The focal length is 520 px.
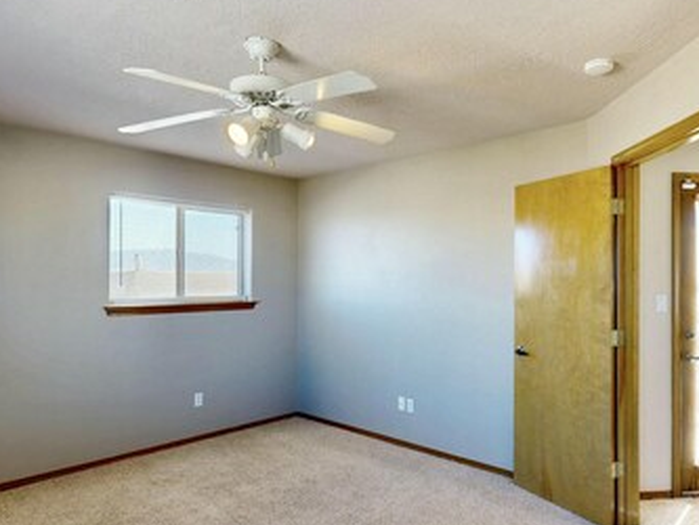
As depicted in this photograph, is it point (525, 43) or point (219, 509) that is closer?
point (525, 43)

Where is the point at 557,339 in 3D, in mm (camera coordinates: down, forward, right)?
(486, 3113, 1330)

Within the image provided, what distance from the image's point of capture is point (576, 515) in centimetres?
288

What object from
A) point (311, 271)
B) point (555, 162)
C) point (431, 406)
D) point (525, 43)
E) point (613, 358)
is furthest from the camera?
point (311, 271)

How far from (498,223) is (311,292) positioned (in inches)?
87.1

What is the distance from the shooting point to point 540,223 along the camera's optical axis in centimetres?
327

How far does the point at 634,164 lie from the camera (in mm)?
2780

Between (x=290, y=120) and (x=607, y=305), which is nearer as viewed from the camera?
(x=290, y=120)

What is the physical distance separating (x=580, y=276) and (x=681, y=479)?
151 cm

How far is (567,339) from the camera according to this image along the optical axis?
304 centimetres

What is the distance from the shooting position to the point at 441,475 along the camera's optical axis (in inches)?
142

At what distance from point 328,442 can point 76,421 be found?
1.89m

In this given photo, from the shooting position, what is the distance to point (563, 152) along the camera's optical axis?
10.9 ft

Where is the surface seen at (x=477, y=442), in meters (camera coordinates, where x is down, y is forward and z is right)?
(1.36, 3.77, 0.99)

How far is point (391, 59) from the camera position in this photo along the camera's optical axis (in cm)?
243

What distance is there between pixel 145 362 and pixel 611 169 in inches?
147

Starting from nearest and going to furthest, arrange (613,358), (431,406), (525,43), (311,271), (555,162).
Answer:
1. (525,43)
2. (613,358)
3. (555,162)
4. (431,406)
5. (311,271)

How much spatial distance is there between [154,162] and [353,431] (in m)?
2.86

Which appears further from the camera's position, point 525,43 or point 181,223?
point 181,223

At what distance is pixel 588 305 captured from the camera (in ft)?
9.54

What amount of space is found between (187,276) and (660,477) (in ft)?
13.0

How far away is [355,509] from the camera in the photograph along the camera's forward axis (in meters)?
3.13

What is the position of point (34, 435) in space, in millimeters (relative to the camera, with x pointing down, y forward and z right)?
(1201, 3856, -2124)
